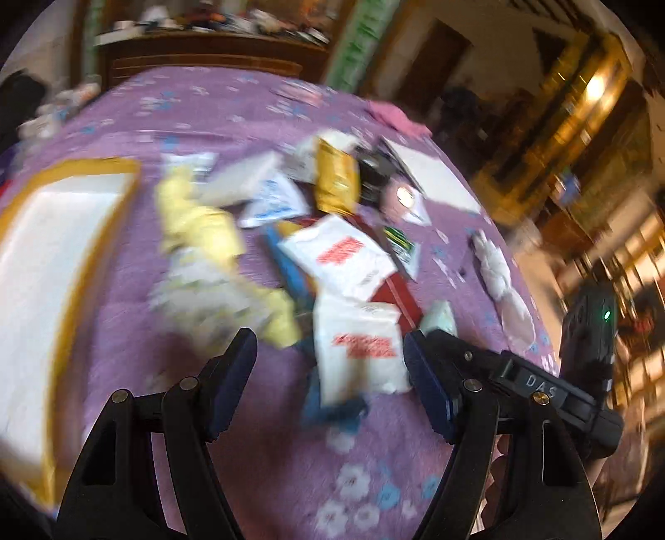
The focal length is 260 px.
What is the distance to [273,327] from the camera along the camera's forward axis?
17.2cm

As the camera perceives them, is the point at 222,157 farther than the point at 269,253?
Yes

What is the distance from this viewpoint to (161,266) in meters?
0.179

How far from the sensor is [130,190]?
168 millimetres

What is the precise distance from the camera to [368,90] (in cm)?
111.2

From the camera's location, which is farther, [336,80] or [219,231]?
[336,80]

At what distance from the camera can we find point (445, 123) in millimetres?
2673

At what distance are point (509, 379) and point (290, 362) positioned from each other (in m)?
0.146

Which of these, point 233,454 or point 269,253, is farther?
point 269,253

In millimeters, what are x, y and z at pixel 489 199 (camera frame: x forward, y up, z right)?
(1862, 632, 1394)

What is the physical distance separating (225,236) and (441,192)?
38.2 cm

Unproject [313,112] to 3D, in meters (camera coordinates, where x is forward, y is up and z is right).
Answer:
(0.426, 0.307, -0.030)

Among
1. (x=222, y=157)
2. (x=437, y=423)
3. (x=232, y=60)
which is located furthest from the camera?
(x=232, y=60)

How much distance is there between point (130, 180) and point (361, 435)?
0.284 metres

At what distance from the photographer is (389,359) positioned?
159mm

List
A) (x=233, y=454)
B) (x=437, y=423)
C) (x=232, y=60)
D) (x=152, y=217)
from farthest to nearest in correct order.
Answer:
1. (x=232, y=60)
2. (x=152, y=217)
3. (x=233, y=454)
4. (x=437, y=423)

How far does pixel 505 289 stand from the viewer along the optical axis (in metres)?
0.291

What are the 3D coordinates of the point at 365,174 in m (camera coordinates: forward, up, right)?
(0.298, 0.120, 0.045)

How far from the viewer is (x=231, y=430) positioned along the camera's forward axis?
5.36 inches

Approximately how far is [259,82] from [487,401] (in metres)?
0.638

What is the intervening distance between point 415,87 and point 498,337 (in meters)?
4.603

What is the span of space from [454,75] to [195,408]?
4.877 m

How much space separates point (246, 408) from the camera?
14.9 cm
